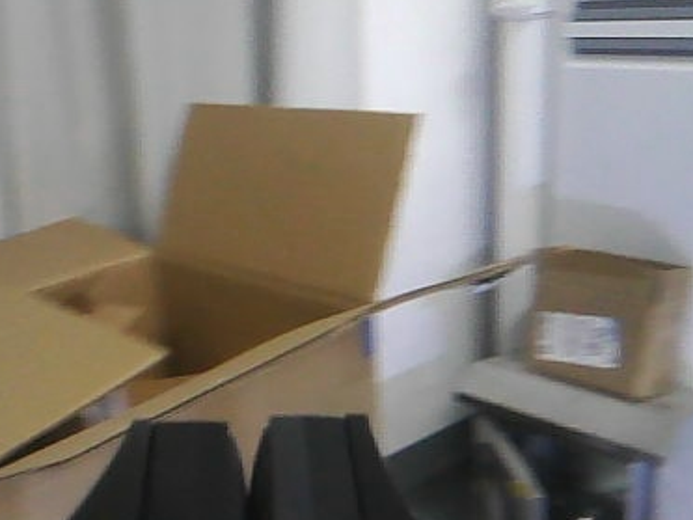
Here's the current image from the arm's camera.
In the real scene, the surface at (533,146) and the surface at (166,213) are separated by 2 feet, point to point.
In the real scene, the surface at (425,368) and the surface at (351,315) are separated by 3 feet, point to point.
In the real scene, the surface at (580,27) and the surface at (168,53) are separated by 2 feet, point to point.
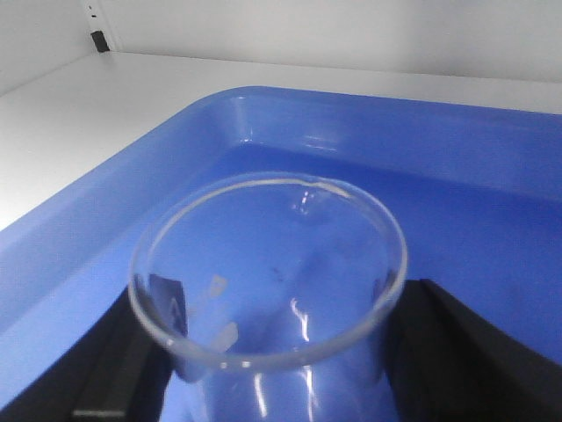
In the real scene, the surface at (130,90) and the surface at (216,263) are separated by 1 foot, point to point.
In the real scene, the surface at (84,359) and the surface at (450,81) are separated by 1 foot, point to point.
